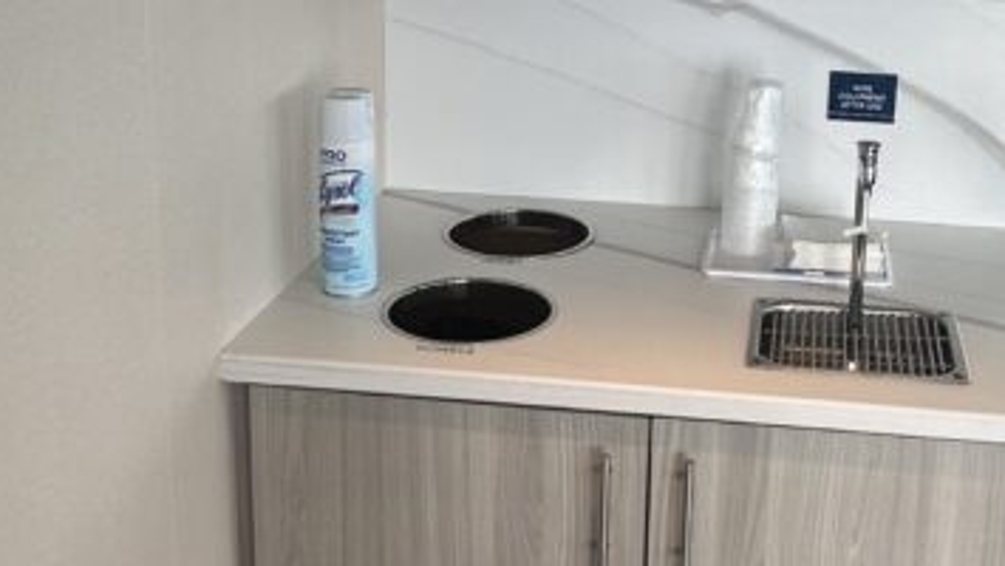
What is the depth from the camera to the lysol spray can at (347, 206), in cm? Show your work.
Edge pixels: (347, 89), (347, 300)
Real size across the view ≈ 27.5 cm
Size in pixels = 300 - 89 = 211 px
Focal length ≈ 1350 px
Depth = focal length × real size / size in pixels = 1350 × 27.5 / 211 = 175.9 cm
